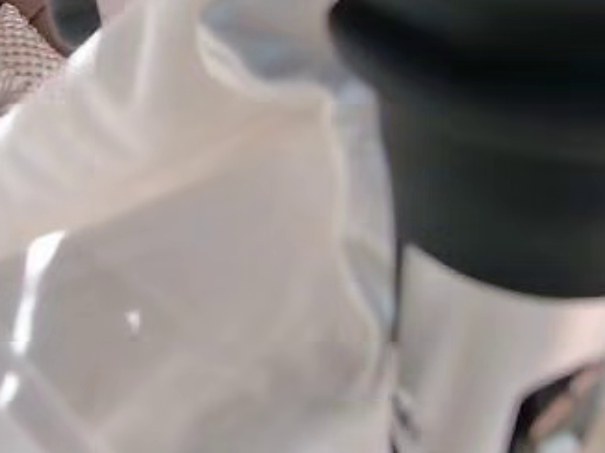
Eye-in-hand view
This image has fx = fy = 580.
When pixel (45, 264) and pixel (542, 448) are compared by distance to the camera, the closer is pixel (542, 448).
In this image, the depth of pixel (470, 249) is roughly eight centimetres.
Relative to the camera, pixel (344, 101) sits at a depth of eleven centimetres.
By my estimate, pixel (583, 114) is seven centimetres from the camera.
The camera is separated from pixel (110, 39) by thirteen centimetres.
The distance of pixel (344, 101) from pixel (542, 448) is about seven centimetres.
